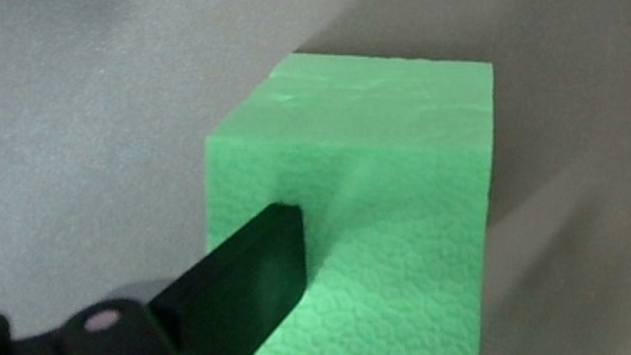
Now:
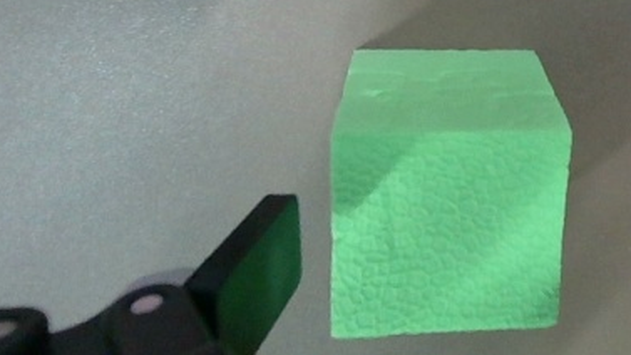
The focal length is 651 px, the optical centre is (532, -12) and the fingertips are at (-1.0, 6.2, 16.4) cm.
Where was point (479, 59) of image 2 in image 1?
[425, 69]
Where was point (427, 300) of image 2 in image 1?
[318, 346]
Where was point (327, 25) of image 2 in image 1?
[249, 48]
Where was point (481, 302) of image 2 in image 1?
[382, 354]
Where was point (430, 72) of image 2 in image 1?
[361, 80]
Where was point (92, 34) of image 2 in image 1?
out of view
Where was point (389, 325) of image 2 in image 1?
out of view
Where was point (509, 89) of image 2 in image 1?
[440, 102]
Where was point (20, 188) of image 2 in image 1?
out of view
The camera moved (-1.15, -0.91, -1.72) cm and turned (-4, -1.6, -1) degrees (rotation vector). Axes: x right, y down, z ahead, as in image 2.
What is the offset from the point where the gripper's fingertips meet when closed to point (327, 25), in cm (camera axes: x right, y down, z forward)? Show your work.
Match in image 1: (249, 48)
Lens distortion: small
Without the rotation = (249, 48) rotated by (4, 1.6, 1) degrees = (271, -3)
Shift in x = 271 - 327 = -56 px
Pixels from centre = 271 - 532 = -261 px
Depth = (focal length * move right - pixels from centre * move ahead) / shift = (651 * (-1.15) - (-261) * (-1.72)) / (-56) = (-748.65 - 448.92) / (-56) = -1197.57 / (-56) = 21.4 cm
Right of the camera = (x - centre x) * depth / focal length = (327 - 532) * 21.4 / 651 = -6.7 cm
Down from the camera = (y - centre y) * depth / focal length = (25 - (-12)) * 21.4 / 651 = 1.2 cm
Offset = (right, down, depth) - fingertips = (-6.7, 1.2, 21.4) - (-1.0, 6.2, 16.4) = (-5.7, -5.0, 5.0) cm
Would the fingertips close on that exact spot? no
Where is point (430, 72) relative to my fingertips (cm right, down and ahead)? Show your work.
Match in image 1: (361, 80)
Lens distortion: small
Without the rotation = (361, 80) rotated by (4, 1.6, 1) degrees = (380, 31)
Shift in x = 380 - 430 = -50 px
Pixels from centre = 380 - 532 = -152 px
Depth = (focal length * move right - pixels from centre * move ahead) / shift = (651 * (-1.15) - (-152) * (-1.72)) / (-50) = (-748.65 - 261.44) / (-50) = -1010.09 / (-50) = 20.2 cm
Right of the camera = (x - centre x) * depth / focal length = (430 - 532) * 20.2 / 651 = -3.2 cm
Down from the camera = (y - centre y) * depth / focal length = (72 - (-12)) * 20.2 / 651 = 2.6 cm
Offset = (right, down, depth) - fingertips = (-3.2, 2.6, 20.2) - (-1.0, 6.2, 16.4) = (-2.2, -3.6, 3.8) cm
Would the fingertips close on that exact spot? no
